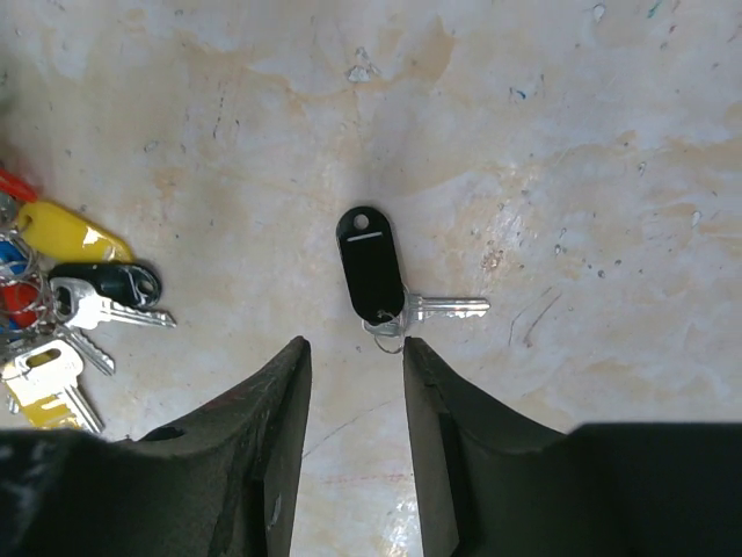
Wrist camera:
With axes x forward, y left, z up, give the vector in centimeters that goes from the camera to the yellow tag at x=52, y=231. (18.8, 13.3, 2.1)
